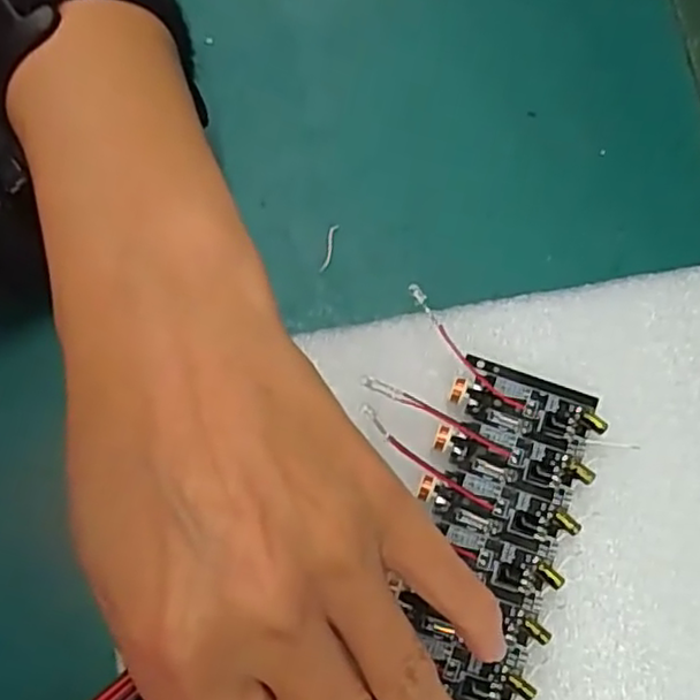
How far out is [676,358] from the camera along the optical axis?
0.743ft

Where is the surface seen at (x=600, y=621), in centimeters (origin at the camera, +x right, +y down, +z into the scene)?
(7.1, 7.7, 19.5)

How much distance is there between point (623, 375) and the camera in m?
0.224

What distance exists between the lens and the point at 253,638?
0.427 feet

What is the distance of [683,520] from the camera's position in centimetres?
20.7

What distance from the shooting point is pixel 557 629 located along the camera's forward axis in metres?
0.193

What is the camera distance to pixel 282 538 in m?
0.138

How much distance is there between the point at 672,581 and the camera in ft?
0.654

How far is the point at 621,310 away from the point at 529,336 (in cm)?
3.1

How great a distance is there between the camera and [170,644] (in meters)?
0.126

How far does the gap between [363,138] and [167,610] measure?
197 mm

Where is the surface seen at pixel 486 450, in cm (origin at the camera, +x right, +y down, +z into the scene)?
(4.0, 3.1, 21.2)

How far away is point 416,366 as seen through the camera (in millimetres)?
229

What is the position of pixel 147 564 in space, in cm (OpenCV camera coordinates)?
(-3.6, 4.0, 13.2)
